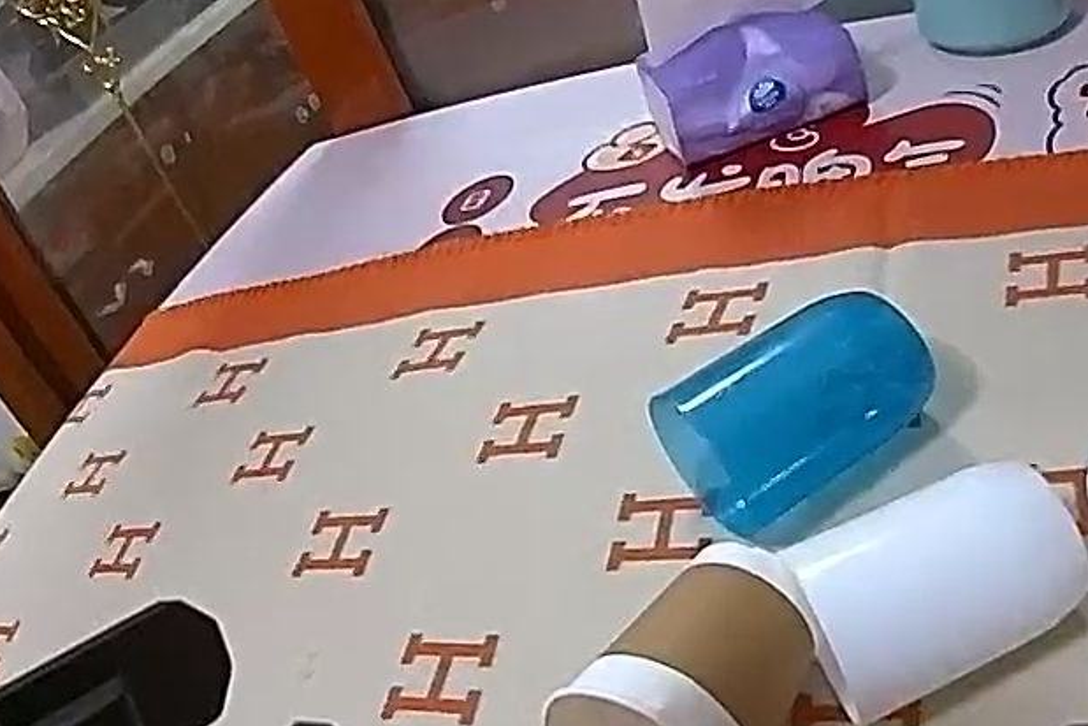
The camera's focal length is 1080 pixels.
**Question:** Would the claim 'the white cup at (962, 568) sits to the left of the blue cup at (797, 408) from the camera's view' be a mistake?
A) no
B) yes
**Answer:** B

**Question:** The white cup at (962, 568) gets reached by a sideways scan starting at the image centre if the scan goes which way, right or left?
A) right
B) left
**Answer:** A

